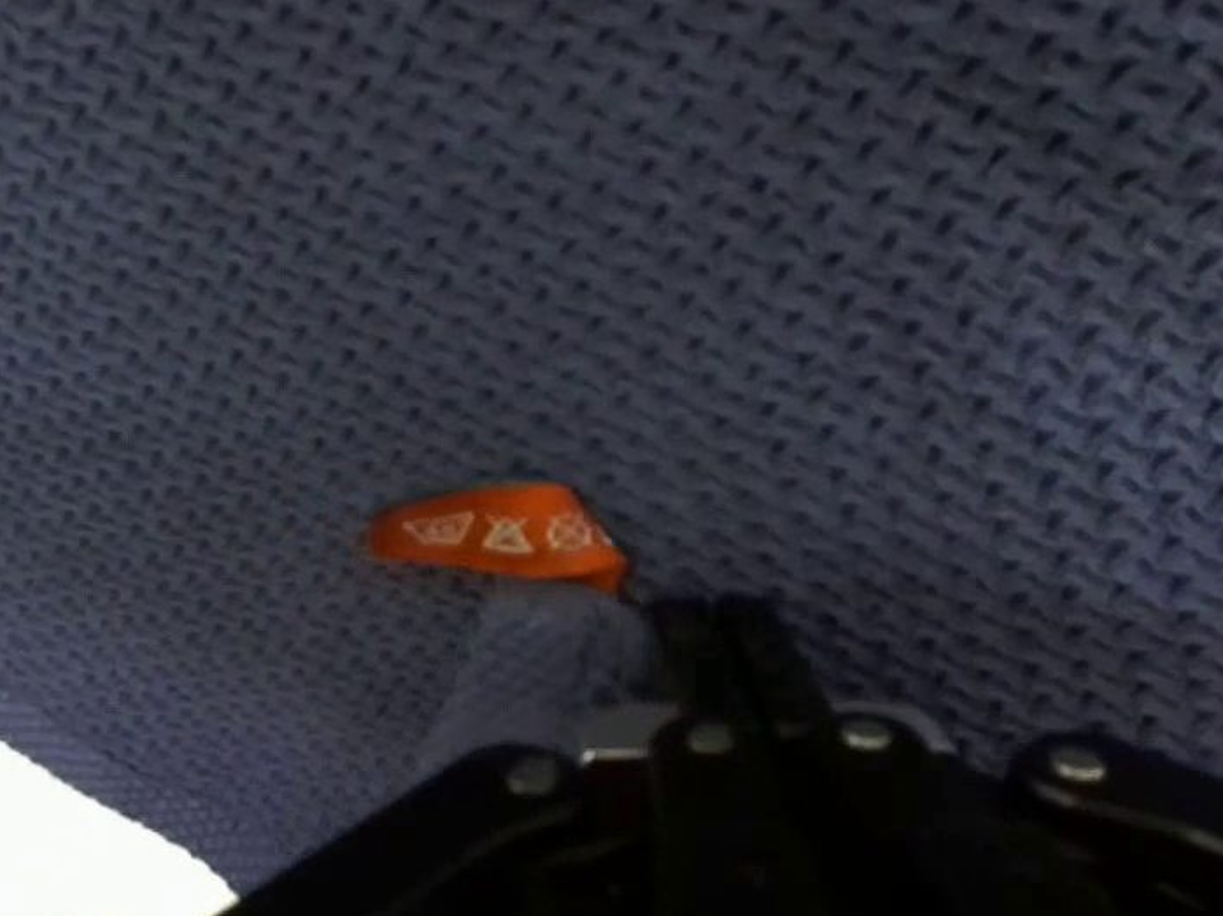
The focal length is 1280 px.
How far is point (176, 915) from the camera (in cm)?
27.2
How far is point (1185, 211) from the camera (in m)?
0.129
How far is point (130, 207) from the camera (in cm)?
17.3
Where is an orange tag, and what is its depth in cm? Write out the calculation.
Pixel: (521, 531)
Edges: (389, 509), (612, 543)
Span in the image = sqrt((612 - 389)**2 + (543 - 509)**2) = 226 px
Real span ~ 3.3 cm
Depth = focal length * real span / span in the image = 1280 * 3.3 / 226 = 18.7 cm
